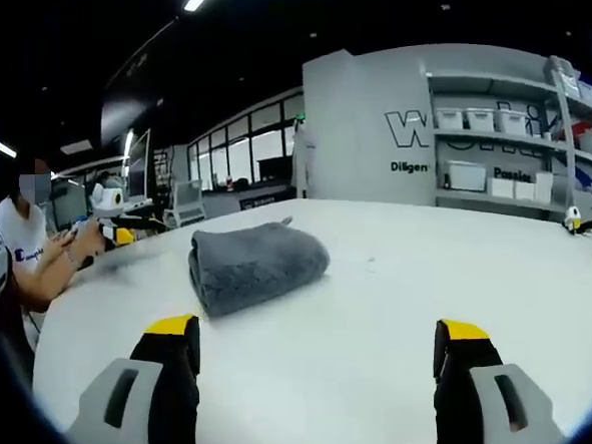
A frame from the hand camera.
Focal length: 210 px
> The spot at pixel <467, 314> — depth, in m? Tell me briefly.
0.17 m, roughly.
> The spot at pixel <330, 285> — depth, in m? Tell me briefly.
0.30 m, roughly.
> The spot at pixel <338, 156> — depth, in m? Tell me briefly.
2.68 m, roughly.
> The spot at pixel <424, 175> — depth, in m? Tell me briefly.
2.11 m, roughly.
